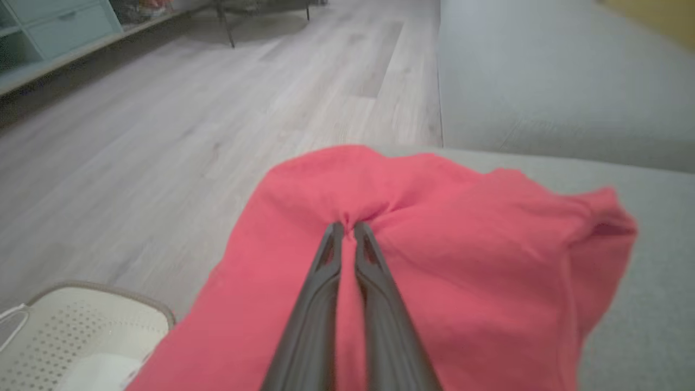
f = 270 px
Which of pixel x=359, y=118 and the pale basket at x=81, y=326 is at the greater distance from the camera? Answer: pixel x=359, y=118
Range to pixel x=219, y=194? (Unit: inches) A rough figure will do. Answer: 31
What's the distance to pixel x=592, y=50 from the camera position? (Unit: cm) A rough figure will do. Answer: 50
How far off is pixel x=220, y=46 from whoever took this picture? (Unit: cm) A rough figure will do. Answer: 167
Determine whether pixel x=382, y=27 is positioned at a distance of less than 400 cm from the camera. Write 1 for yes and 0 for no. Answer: 1
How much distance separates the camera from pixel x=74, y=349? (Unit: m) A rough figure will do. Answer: 0.47
